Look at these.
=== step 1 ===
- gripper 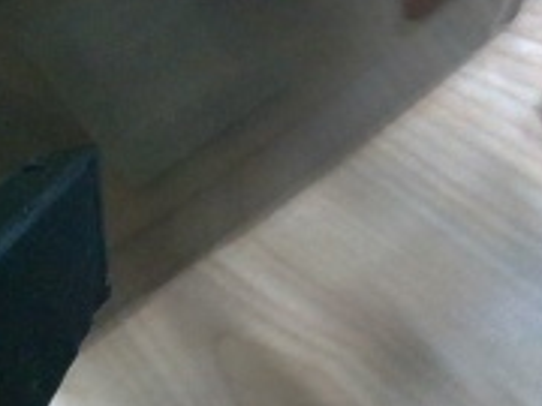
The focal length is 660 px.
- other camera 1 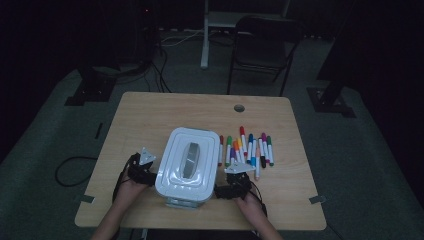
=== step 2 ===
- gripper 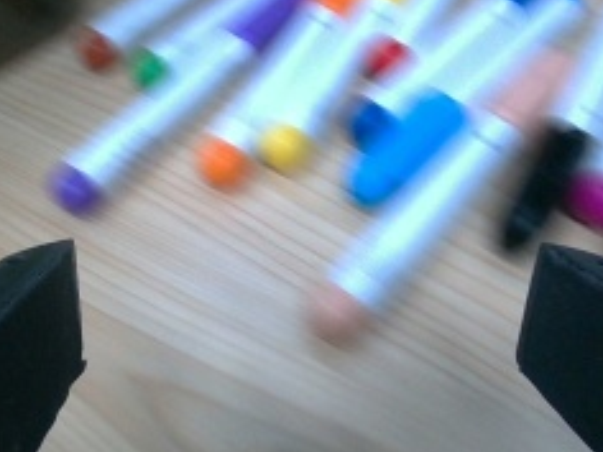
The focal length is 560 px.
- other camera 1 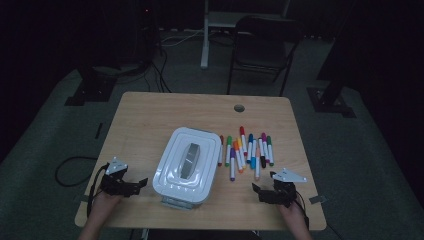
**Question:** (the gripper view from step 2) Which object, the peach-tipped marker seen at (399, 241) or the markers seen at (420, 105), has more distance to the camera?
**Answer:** The markers

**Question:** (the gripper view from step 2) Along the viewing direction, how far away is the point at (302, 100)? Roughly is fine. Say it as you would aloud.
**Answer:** Nineteen centimetres

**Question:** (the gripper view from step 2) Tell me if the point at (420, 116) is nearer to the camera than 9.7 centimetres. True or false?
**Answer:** False

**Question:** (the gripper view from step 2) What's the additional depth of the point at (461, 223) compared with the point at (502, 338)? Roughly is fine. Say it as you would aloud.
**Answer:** Two centimetres

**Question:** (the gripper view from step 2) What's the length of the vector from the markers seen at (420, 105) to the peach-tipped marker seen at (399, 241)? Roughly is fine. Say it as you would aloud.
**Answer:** Five centimetres

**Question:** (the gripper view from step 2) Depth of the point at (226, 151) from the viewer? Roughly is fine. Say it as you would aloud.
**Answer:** Seventeen centimetres

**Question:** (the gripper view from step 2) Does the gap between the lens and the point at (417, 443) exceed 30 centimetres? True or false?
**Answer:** False

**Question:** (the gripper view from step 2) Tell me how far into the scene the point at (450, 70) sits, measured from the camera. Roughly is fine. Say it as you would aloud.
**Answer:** Twenty centimetres

